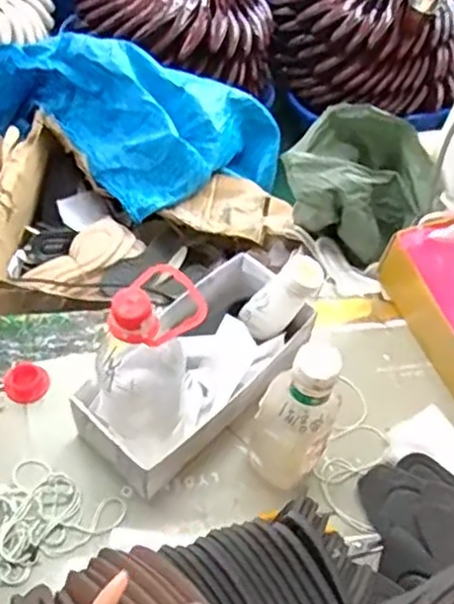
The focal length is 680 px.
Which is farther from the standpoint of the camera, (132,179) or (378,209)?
(132,179)

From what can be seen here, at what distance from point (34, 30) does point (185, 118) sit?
478 mm

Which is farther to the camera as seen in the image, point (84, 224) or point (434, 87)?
point (434, 87)

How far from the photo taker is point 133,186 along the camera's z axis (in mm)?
1375

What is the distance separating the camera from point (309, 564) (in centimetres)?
47.3

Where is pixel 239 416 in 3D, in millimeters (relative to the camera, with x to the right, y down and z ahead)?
(14, 136, 792)

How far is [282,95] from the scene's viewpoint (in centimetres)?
201.6

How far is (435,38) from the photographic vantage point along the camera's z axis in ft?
5.904

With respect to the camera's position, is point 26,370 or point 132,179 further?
point 132,179

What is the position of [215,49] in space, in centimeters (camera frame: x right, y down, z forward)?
(-2.9, -59.5, 166.5)

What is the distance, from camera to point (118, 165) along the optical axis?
1364mm

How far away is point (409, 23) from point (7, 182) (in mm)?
1112

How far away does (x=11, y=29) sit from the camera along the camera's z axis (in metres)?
1.599

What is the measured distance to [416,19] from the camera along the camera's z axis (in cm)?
176.0

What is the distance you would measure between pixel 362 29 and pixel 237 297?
1.178 m

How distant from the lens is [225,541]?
0.503 metres

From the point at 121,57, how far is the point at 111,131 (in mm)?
149

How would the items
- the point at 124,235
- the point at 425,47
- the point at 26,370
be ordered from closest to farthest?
the point at 26,370
the point at 124,235
the point at 425,47

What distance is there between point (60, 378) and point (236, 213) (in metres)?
0.741

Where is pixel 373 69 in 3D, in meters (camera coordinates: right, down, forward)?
(0.373, -0.591, 1.808)

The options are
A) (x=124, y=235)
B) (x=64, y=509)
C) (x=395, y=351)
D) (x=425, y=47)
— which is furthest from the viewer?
(x=425, y=47)

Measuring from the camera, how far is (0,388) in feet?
2.597

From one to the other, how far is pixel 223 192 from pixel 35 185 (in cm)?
42.7
